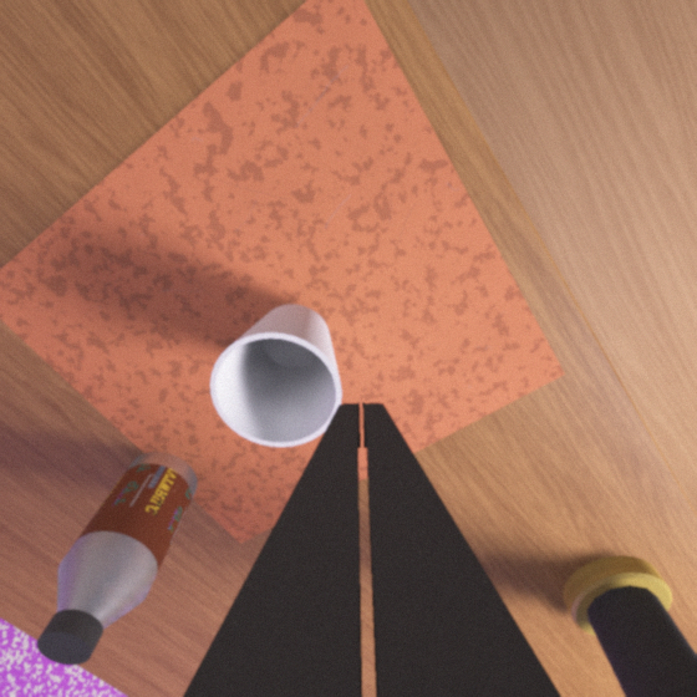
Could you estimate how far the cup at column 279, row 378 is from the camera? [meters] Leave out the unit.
0.305
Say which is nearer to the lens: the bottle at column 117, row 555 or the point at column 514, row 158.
bottle at column 117, row 555
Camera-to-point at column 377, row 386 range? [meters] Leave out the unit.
0.329
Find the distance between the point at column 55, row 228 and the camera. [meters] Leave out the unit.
0.284
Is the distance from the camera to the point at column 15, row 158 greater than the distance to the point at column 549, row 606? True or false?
false
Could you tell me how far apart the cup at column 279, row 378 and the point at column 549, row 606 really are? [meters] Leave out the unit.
0.365
